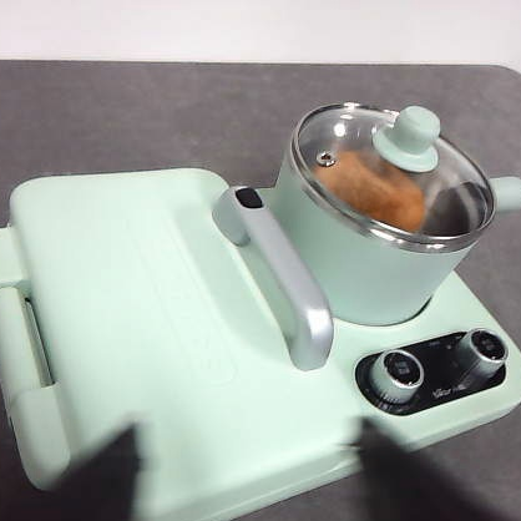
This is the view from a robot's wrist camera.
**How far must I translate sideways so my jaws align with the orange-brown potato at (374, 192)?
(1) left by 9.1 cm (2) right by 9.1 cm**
(2)

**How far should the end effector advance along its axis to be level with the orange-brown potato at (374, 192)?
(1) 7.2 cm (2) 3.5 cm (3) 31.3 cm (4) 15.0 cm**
(3)

